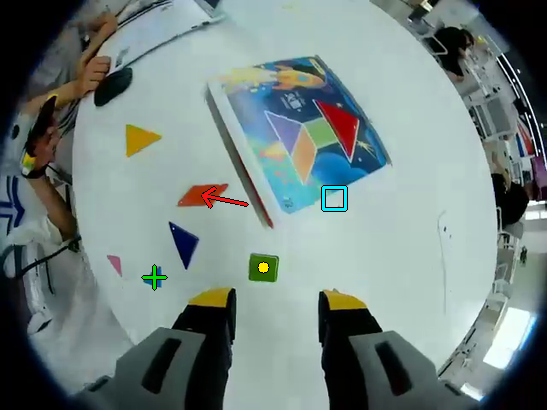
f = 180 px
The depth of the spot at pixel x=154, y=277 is 17.5 centimeters.
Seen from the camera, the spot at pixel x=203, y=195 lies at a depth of 18.9 centimeters.
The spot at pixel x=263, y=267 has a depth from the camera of 19.3 centimeters.
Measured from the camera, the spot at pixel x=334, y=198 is 20.8 centimeters away.
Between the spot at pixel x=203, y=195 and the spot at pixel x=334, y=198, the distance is 15.1 centimeters.
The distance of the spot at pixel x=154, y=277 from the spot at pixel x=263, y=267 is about 14.1 centimeters.
